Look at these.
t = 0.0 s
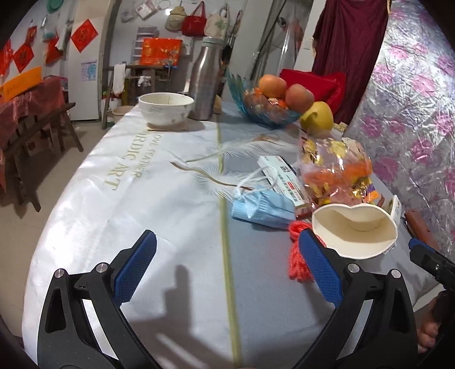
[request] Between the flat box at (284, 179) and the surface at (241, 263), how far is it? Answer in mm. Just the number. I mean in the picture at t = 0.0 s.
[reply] 139
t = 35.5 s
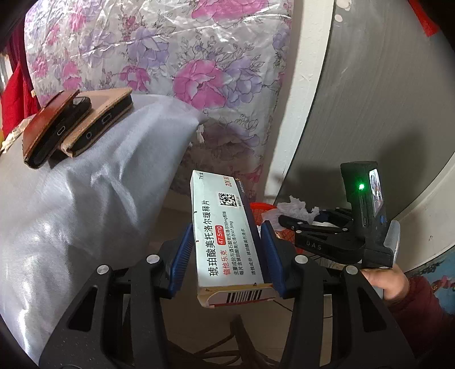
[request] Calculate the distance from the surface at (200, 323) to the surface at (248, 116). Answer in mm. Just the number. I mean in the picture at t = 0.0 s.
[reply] 515
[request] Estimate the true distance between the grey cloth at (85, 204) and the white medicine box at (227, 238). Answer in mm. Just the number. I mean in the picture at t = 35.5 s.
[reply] 102
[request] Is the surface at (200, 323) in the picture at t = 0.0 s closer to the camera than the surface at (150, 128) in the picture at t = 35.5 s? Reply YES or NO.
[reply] YES
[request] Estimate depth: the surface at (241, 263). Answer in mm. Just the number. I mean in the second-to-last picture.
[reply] 157
